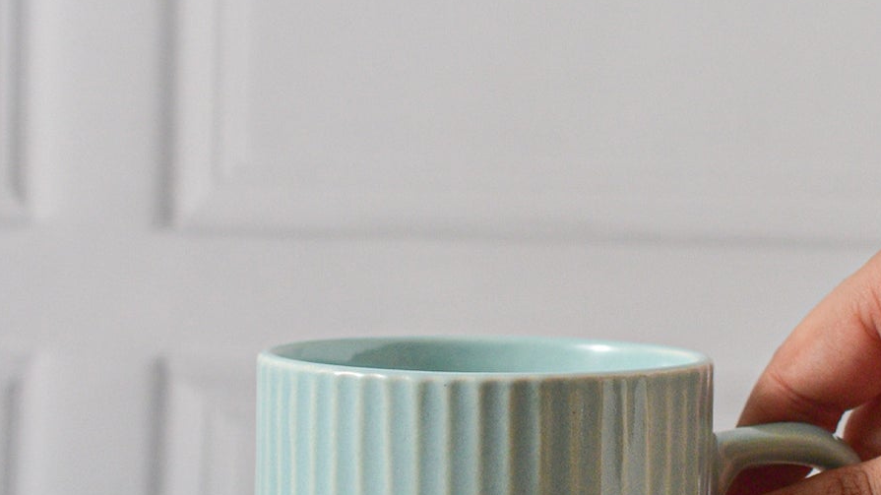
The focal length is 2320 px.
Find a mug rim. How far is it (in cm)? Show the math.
Location: (482, 343)
Opposite edges: (261, 356), (709, 361)
Size in the image = √((709 − 261)² + (361 − 356)²) = 448 px
Real size ≈ 8.6 cm
Distance from the camera = focal length × real size / size in the image = 2320 × 8.6 / 448 = 44.5 cm
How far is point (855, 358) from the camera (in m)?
0.514
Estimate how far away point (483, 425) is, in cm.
40.0
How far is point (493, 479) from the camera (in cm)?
40.2
